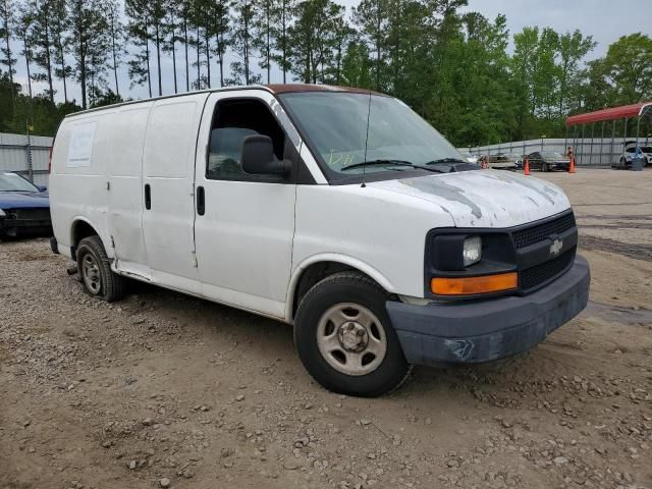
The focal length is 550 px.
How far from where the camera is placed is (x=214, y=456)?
3.01 meters

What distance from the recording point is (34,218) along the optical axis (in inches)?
396

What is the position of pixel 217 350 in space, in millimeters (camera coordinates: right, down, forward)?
(-886, 870, 4508)

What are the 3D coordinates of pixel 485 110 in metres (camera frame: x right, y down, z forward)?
(16.89, -14.19, 58.44)

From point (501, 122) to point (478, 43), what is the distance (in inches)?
366

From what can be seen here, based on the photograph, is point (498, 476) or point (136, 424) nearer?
point (498, 476)

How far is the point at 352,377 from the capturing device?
351 cm

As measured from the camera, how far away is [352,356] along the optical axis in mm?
3508

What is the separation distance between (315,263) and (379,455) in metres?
1.27

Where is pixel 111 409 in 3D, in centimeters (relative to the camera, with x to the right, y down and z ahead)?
(-139, 106, 356)

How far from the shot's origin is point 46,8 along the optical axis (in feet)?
154

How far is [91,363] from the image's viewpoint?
4309 millimetres

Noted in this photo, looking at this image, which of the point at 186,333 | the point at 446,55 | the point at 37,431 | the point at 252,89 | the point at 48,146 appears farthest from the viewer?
the point at 446,55

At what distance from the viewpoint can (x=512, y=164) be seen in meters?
36.0

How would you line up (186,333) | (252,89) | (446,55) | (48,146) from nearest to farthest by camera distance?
1. (252,89)
2. (186,333)
3. (48,146)
4. (446,55)

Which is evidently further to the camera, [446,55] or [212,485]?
[446,55]

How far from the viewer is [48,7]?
4700 cm

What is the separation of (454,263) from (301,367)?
1.60 meters

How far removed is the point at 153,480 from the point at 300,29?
49341mm

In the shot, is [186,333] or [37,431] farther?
[186,333]

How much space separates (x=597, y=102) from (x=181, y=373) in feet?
244

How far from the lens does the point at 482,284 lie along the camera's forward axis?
311 centimetres

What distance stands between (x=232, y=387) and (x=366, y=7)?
5366 cm
